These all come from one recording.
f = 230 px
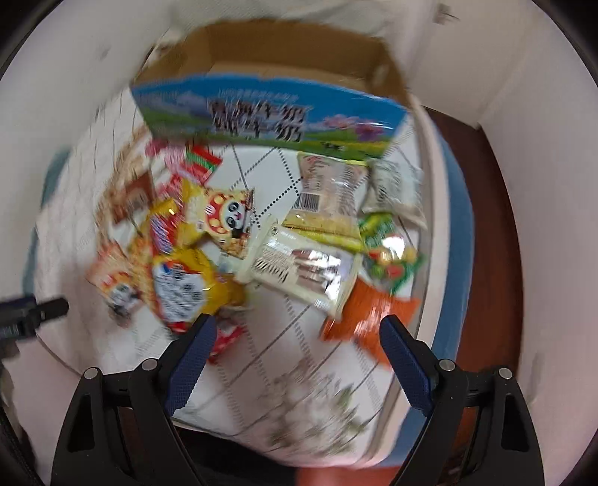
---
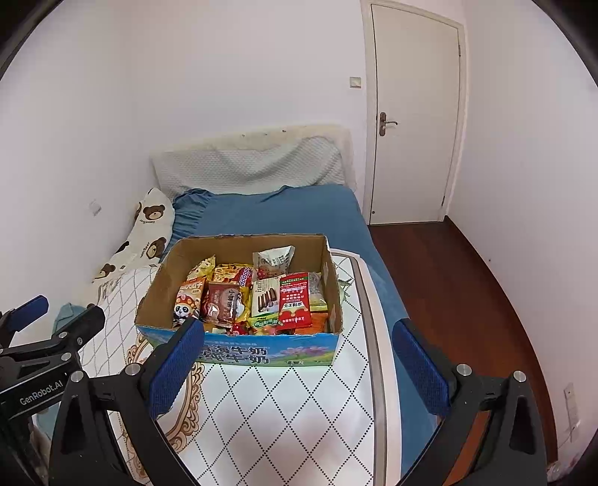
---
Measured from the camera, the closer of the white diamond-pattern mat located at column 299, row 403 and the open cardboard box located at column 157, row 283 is the white diamond-pattern mat.
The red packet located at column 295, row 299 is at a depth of 17.2 in.
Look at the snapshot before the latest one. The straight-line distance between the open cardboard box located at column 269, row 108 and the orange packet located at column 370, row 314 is 9.7 in.
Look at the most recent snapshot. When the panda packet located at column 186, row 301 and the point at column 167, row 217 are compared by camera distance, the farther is the point at column 167, row 217.
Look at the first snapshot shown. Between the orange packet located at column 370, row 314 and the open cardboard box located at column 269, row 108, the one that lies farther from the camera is the orange packet.
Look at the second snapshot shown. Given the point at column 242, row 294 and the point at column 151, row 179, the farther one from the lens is the point at column 151, row 179.
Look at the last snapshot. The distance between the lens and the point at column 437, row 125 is 52.2 in.
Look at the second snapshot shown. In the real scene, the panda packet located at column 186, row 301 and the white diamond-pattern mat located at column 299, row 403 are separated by 12.1 in, point to point.
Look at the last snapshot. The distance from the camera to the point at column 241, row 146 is 57.6 in.
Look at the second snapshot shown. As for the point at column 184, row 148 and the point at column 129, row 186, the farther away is the point at column 184, row 148.
